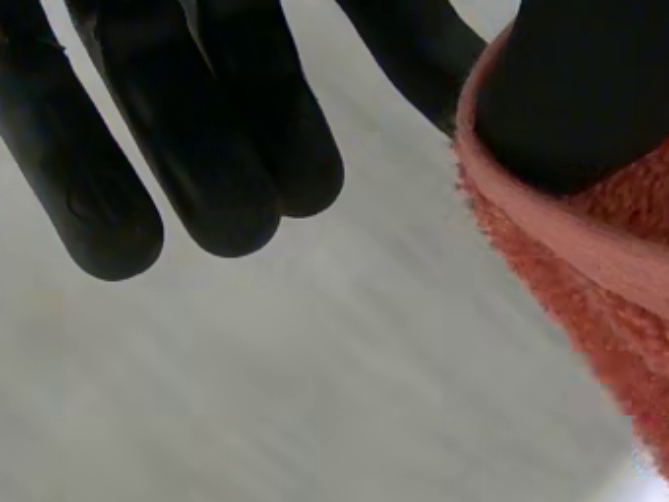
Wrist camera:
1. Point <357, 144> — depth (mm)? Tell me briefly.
Point <357, 144> has a depth from the camera of 618 mm.
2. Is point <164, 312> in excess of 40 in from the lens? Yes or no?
no
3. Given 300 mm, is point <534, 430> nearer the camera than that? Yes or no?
no
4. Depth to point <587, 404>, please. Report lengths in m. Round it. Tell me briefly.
Along the camera's viewing axis, point <587, 404> is 0.62 m out.
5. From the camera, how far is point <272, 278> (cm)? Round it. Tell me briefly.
The camera sees point <272, 278> at a depth of 59 cm.
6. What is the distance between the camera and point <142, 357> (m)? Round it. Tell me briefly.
In camera coordinates, point <142, 357> has a depth of 0.57 m.
